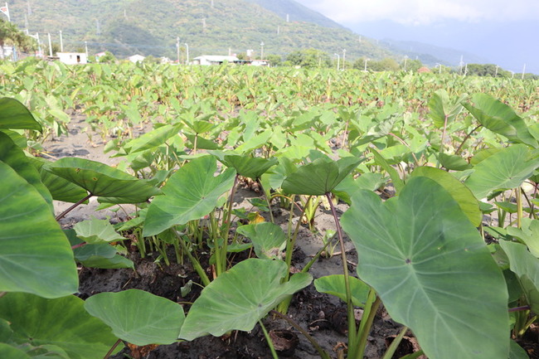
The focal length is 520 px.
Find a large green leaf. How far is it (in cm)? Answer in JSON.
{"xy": [240, 298], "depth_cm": 140.8}
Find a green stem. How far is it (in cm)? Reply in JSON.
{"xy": [346, 282], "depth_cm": 141.0}
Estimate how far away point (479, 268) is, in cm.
138.9
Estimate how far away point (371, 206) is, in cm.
139.9
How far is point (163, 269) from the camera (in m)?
1.47
